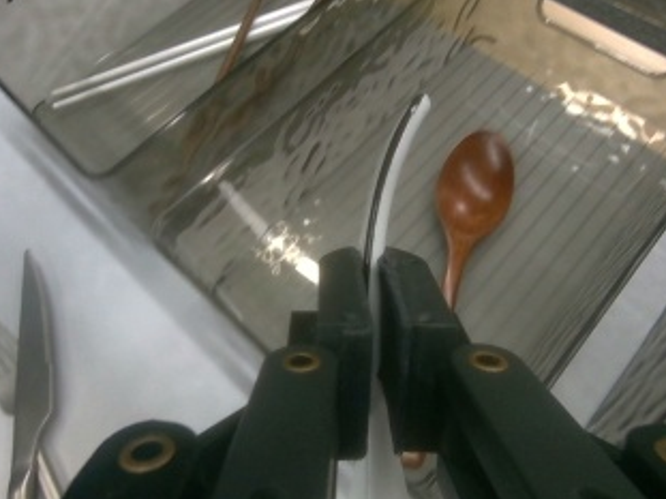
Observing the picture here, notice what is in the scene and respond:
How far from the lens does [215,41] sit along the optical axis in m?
0.326

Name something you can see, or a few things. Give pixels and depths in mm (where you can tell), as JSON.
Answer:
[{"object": "handle", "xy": [392, 172]}, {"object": "brown wooden spoon", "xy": [474, 200], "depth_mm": 252}]

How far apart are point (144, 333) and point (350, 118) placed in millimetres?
175

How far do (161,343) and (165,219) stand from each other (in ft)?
0.290

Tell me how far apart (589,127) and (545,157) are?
1.48 inches

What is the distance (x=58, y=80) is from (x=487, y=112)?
28.7cm

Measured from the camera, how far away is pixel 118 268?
26.7cm

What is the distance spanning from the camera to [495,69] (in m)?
0.309

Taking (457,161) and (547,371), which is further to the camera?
(457,161)

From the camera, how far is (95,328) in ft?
0.832

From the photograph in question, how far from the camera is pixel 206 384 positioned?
0.239 meters

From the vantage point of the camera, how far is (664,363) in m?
0.198

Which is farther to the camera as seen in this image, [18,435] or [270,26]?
[270,26]

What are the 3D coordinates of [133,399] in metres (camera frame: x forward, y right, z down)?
(0.237, -0.103, 0.077)

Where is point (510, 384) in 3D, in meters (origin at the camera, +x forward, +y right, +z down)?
(0.060, 0.023, 0.017)

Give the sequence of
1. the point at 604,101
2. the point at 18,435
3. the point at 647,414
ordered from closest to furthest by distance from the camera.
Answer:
the point at 647,414 → the point at 18,435 → the point at 604,101

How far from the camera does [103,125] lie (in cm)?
30.6

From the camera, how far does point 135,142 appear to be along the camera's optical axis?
30.0cm
